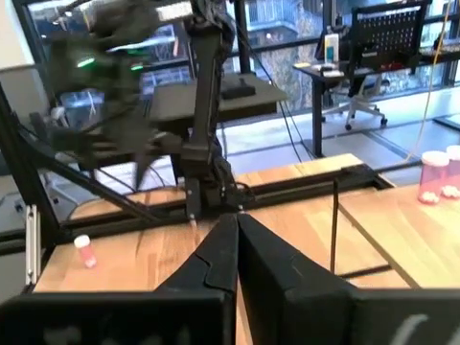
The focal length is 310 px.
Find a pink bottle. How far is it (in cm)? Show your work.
Pixel: (435, 159)
Edges: (431, 204), (436, 151)
Span in pixels = √((436 - 431)² + (204 - 151)²) = 53 px
Physical span ≈ 6.8 cm
Depth = focal length · physical span / span in pixels = 310 · 6.8 / 53 = 39.8 cm
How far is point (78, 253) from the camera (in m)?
0.634
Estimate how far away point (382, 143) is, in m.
2.767
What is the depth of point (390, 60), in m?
2.049
